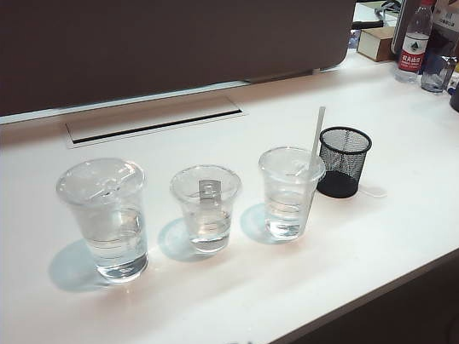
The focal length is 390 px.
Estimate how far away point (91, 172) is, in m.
0.460
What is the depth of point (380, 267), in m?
0.579
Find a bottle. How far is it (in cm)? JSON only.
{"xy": [418, 31], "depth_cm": 108.1}
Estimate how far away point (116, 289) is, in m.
0.514
